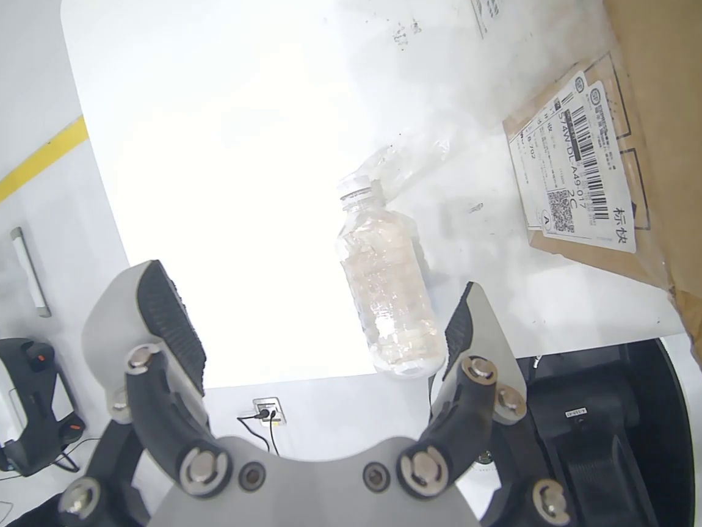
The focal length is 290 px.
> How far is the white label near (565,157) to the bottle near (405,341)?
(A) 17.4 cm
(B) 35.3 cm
A
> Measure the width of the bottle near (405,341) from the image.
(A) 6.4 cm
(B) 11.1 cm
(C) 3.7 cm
A
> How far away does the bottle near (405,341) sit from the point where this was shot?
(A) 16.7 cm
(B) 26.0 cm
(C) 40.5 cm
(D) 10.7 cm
B
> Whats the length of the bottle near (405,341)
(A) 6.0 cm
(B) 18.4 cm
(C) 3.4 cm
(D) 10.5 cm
B
